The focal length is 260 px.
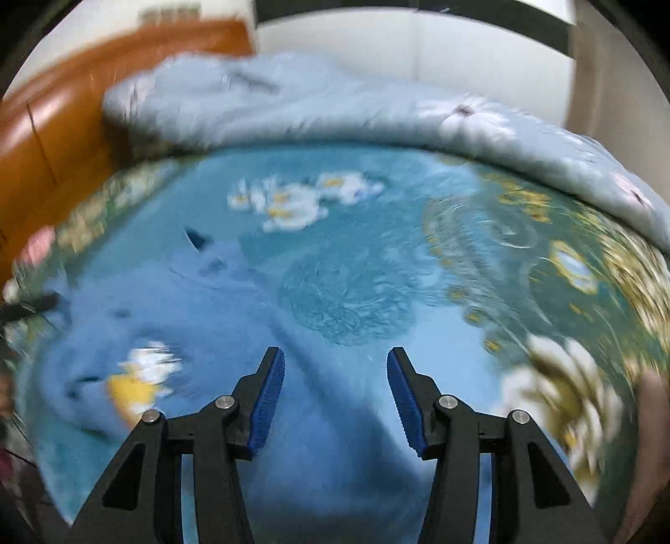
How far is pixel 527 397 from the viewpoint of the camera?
134mm

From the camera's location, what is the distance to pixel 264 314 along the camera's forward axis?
20.2 cm

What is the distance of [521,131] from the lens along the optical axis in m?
0.323

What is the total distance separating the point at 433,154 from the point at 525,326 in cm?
35.0

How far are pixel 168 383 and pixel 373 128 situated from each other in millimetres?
482

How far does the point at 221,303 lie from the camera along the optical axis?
0.210m

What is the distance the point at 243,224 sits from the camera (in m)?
0.303

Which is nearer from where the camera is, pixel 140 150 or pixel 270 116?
pixel 270 116

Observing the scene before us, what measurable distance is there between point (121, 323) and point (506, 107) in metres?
1.249

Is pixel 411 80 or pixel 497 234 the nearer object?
pixel 497 234

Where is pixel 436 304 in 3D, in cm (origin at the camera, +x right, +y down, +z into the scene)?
(8.4, 1.3, 19.9)

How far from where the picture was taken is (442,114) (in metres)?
0.362

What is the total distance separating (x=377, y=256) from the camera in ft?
0.787

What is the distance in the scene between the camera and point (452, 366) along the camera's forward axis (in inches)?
6.39

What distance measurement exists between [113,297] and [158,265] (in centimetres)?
7.5

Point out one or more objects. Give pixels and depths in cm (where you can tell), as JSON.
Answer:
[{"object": "sweater", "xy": [176, 317], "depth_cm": 20.0}, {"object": "orange wooden headboard", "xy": [50, 137]}]

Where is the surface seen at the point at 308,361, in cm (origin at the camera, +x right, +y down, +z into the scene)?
(-1.8, 5.2, 17.5)

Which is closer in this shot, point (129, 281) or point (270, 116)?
point (129, 281)
